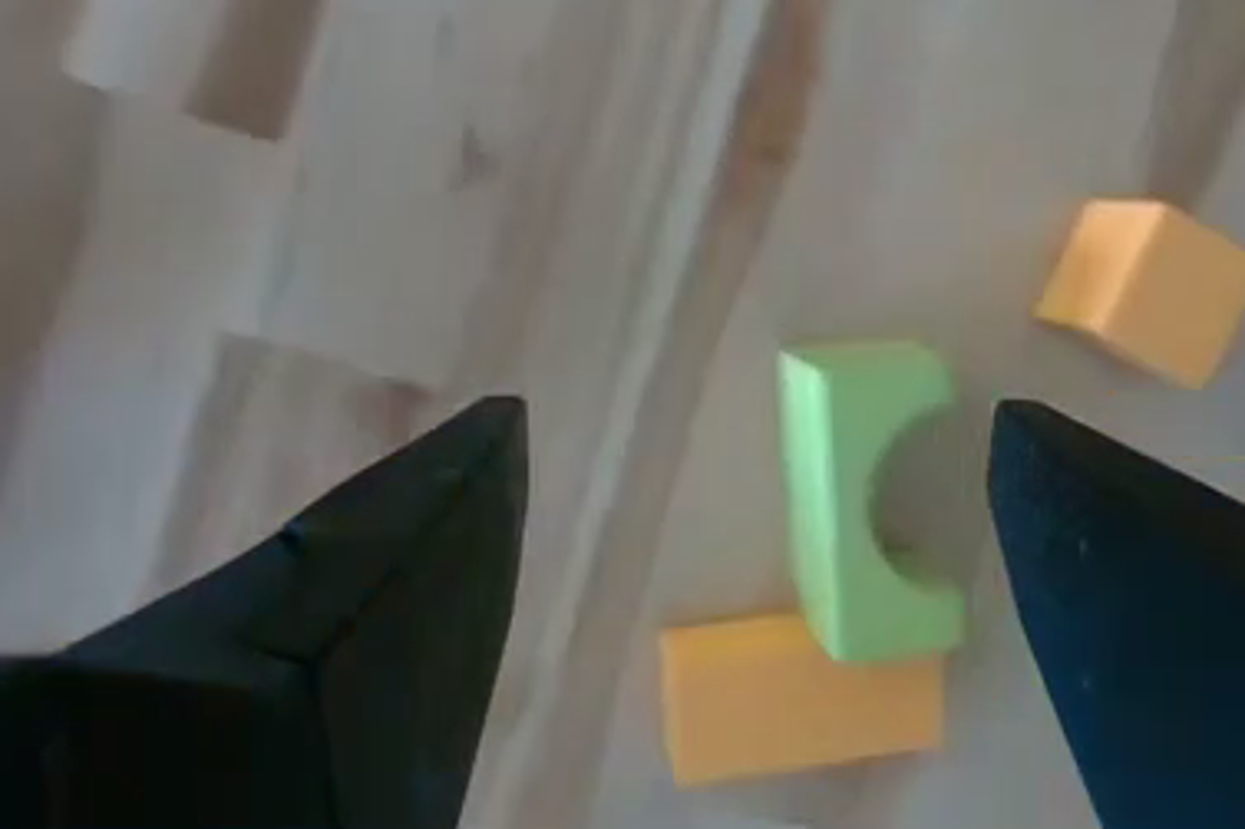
Does the orange block at pixel column 804, row 695 have a width larger than 2 cm?
=> yes
In image coordinates, must the orange block at pixel column 804, row 695 move up or down to reach the green arched block at pixel column 833, row 503?
=> up
Must the green arched block at pixel column 833, row 503 go left or right to be in the horizontal centre of the picture?
=> left
